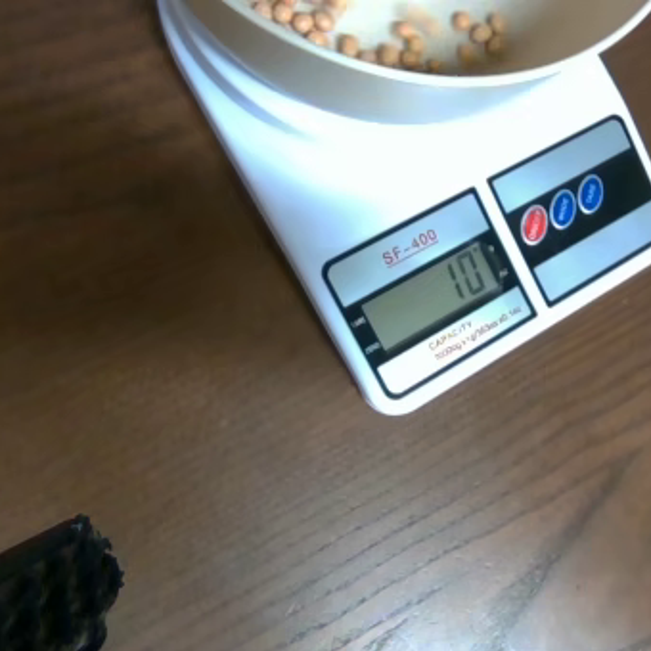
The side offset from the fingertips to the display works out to 17 mm to the right.
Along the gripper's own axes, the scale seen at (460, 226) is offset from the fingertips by 18 mm to the right, 10 mm up and 157 mm forward.
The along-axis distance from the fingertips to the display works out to 147 mm.
